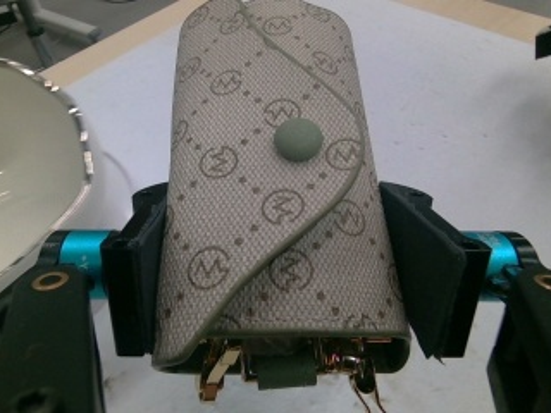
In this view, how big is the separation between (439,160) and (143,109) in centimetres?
24.9

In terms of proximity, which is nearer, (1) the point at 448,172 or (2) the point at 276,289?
(2) the point at 276,289

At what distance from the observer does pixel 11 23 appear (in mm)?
1604

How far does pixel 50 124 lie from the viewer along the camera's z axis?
0.205 metres

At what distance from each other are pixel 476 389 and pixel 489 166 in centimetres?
17.2

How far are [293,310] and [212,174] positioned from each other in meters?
0.031

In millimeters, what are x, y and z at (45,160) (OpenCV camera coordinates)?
(-144, -29, 223)

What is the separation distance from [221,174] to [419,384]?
180 mm

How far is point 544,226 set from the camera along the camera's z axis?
26.7 centimetres

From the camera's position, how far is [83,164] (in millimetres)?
183

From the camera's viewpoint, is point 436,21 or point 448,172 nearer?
point 448,172

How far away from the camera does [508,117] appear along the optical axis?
338mm

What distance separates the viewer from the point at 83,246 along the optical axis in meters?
0.069

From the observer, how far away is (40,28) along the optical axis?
3.265 feet

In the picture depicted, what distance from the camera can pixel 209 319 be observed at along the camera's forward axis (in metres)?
0.066

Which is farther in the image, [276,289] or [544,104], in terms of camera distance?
[544,104]

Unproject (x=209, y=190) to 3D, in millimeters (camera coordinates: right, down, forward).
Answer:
(-13, -3, 75)
